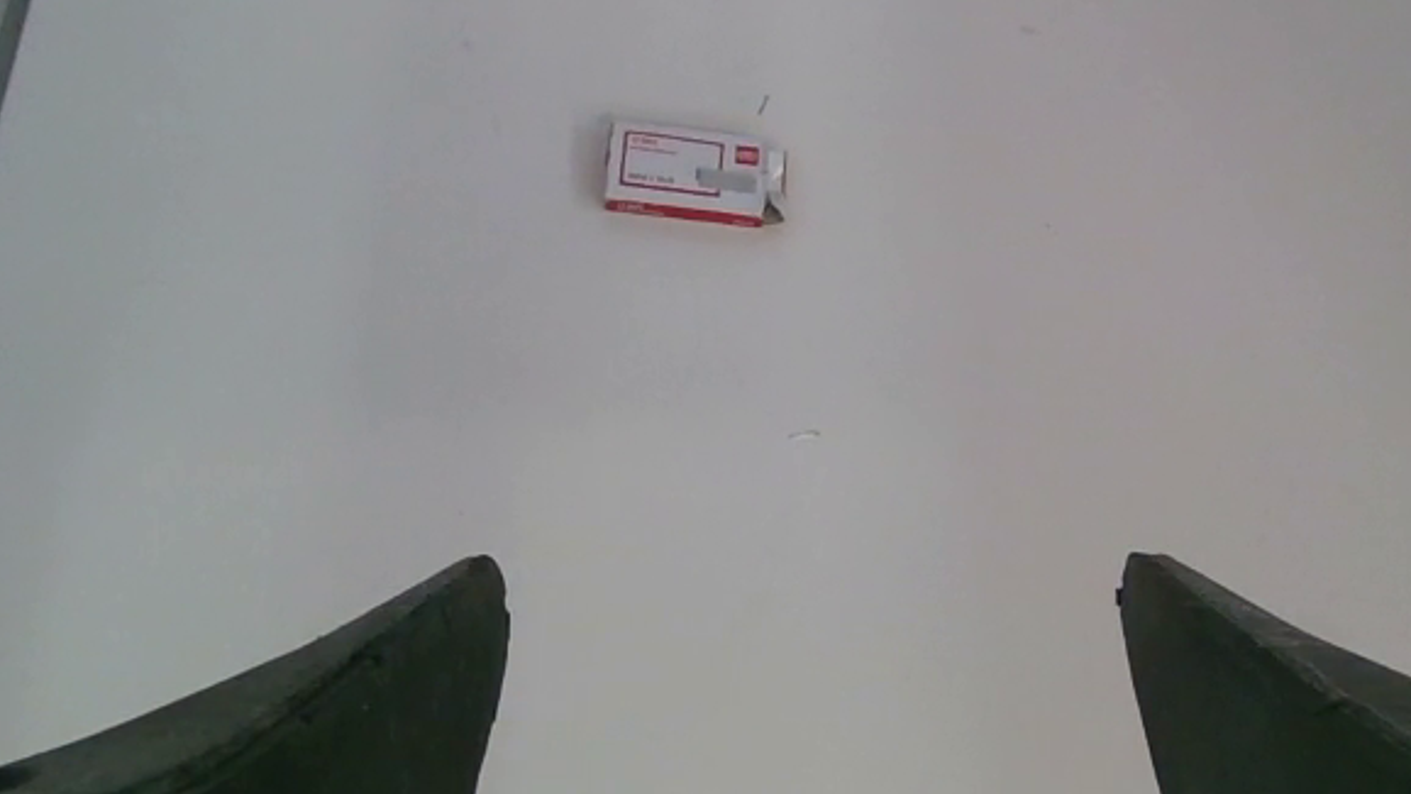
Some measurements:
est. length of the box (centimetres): 7.5
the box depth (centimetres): 45.1
